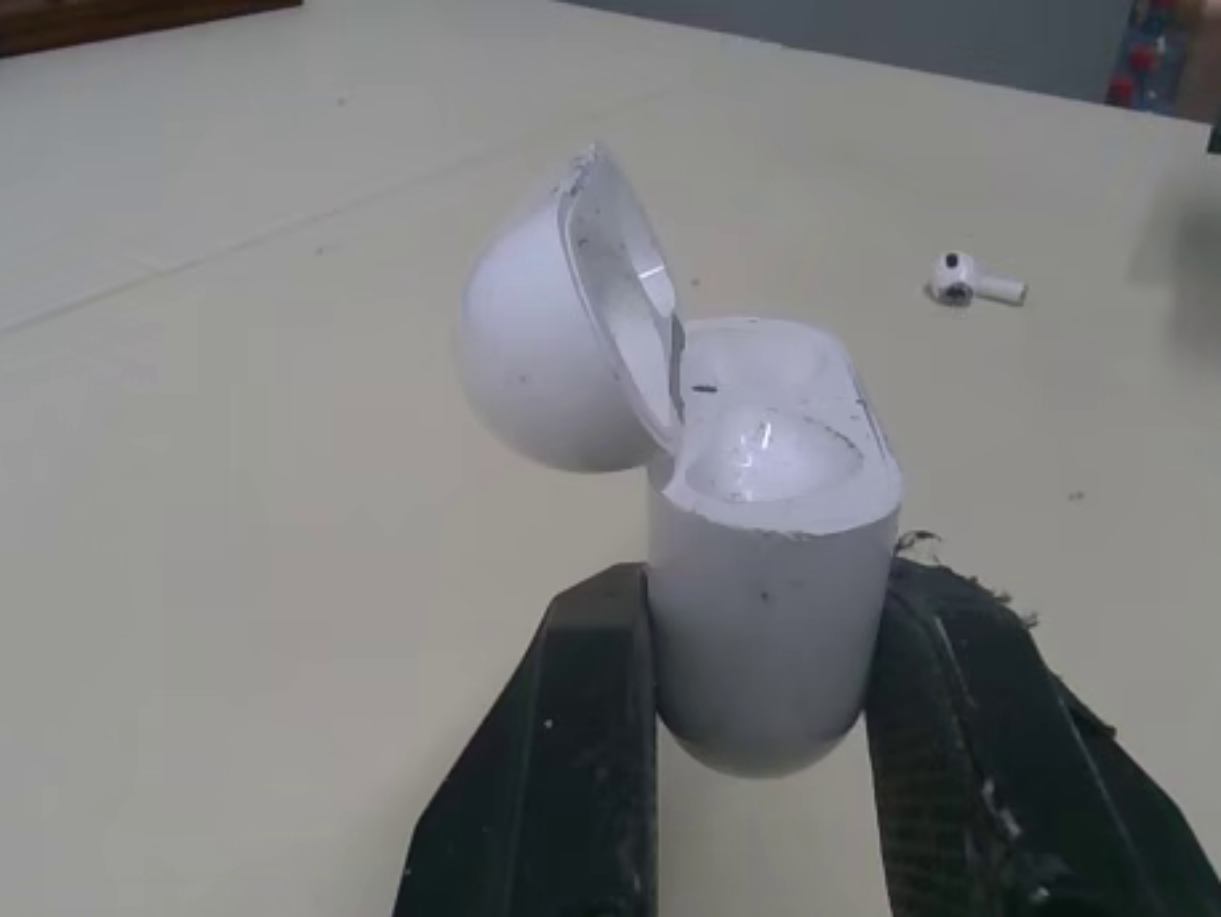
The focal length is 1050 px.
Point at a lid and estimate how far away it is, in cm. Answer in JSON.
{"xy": [571, 337], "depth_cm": 7.9}
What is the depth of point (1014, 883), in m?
0.061
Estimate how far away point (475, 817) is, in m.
0.066
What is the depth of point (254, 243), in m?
0.335
